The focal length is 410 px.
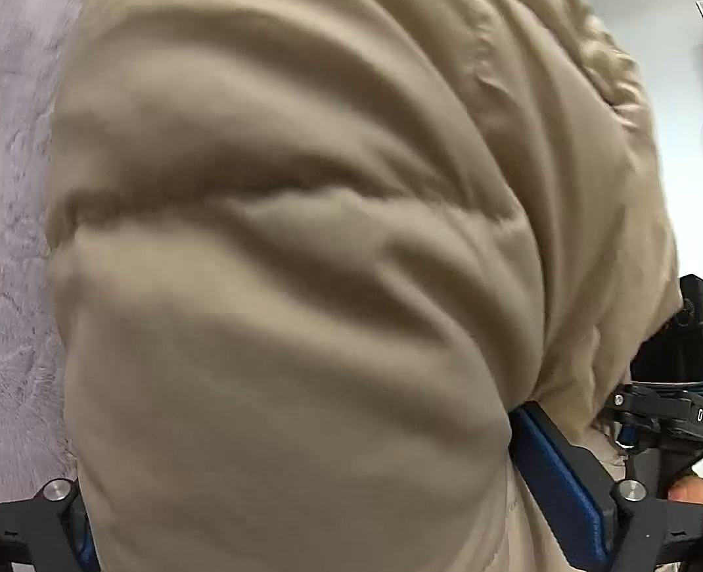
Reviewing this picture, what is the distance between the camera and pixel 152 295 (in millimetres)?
54

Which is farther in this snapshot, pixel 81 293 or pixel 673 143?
pixel 673 143

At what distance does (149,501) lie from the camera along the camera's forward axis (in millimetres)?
55

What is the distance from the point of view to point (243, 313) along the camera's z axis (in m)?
0.06

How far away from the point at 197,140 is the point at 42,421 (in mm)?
118

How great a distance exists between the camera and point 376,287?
6.0cm

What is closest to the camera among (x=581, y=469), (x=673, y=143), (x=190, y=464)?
(x=190, y=464)

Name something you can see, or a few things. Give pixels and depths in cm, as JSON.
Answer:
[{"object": "tan puffer jacket", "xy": [314, 248], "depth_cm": 5.8}]

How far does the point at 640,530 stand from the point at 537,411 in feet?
0.17

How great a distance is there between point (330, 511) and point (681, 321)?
0.25m

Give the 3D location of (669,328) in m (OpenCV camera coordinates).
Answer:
(0.204, 0.027, 0.202)

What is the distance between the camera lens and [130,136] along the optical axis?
0.184 ft

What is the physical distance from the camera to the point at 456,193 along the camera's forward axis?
69mm

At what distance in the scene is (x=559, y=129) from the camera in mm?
83

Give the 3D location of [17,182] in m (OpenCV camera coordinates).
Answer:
(-0.117, -0.037, 0.104)

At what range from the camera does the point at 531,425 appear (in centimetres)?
9.9

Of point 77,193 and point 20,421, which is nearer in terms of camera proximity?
point 77,193

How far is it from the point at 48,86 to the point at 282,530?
16.5cm
